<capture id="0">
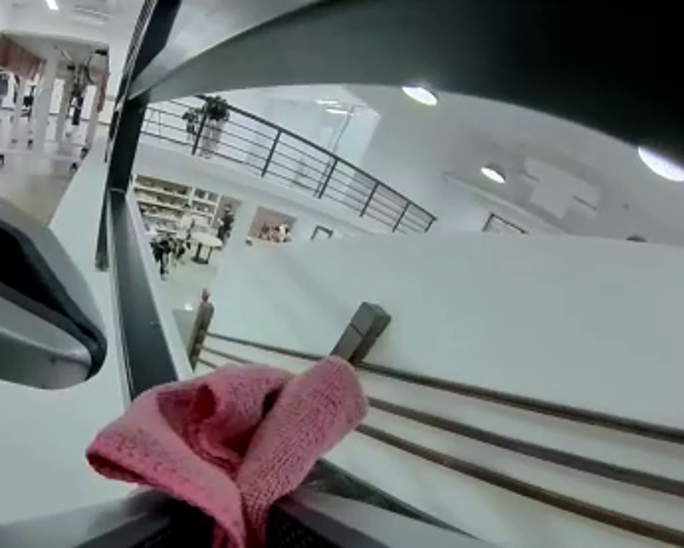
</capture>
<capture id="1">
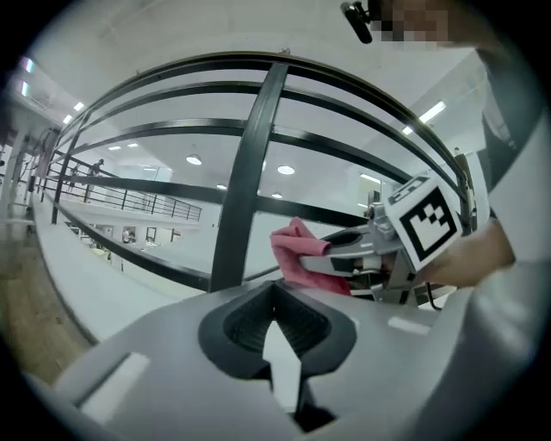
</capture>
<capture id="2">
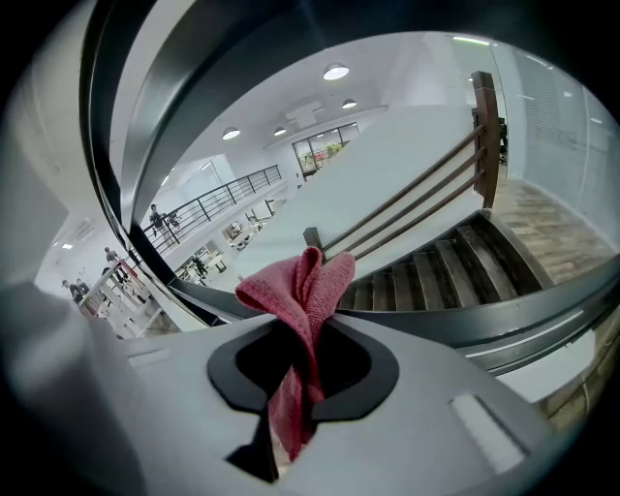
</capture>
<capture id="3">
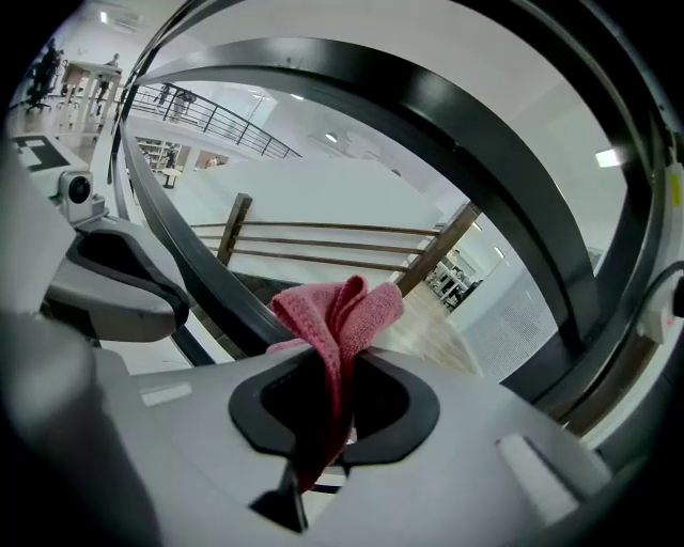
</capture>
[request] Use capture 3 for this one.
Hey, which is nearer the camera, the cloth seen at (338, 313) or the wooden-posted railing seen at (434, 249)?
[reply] Comparing how far the cloth seen at (338, 313) and the wooden-posted railing seen at (434, 249) are from the camera, the nearer is the cloth.
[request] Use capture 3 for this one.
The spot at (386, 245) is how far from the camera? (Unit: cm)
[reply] The spot at (386, 245) is at a depth of 137 cm.
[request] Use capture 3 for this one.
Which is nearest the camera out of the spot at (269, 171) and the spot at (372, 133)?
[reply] Looking at the spot at (269, 171) and the spot at (372, 133), what sits nearer the lens is the spot at (269, 171).
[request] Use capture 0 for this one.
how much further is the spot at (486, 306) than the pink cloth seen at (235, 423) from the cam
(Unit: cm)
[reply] Depth-wise, the spot at (486, 306) exceeds the pink cloth seen at (235, 423) by 127 cm.
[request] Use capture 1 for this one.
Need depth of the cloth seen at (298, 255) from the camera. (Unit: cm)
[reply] Measured from the camera, the cloth seen at (298, 255) is 18 cm away.
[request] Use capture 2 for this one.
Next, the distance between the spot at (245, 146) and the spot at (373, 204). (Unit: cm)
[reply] A string stretched from the spot at (245, 146) to the spot at (373, 204) would measure 611 cm.
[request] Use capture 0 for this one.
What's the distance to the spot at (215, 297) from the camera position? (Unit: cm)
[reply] The camera is separated from the spot at (215, 297) by 328 cm.
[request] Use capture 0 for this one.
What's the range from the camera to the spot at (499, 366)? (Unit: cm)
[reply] The distance between the lens and the spot at (499, 366) is 125 cm.
